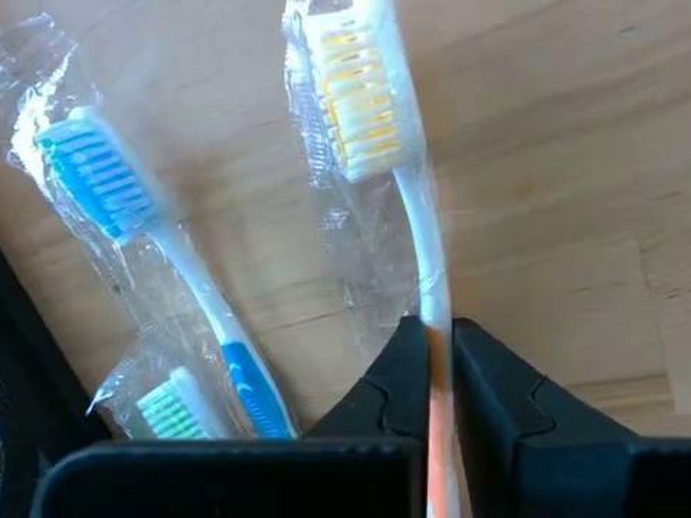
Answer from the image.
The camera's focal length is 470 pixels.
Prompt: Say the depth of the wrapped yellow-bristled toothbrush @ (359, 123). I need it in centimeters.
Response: 7.4

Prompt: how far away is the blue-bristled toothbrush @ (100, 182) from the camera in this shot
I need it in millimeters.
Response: 95

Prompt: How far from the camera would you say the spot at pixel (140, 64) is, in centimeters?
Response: 8.7

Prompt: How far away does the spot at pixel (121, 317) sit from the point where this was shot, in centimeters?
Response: 12.1

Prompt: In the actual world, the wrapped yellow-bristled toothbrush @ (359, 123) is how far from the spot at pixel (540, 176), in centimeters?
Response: 3.0

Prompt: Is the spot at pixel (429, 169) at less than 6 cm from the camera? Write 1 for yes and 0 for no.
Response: 0

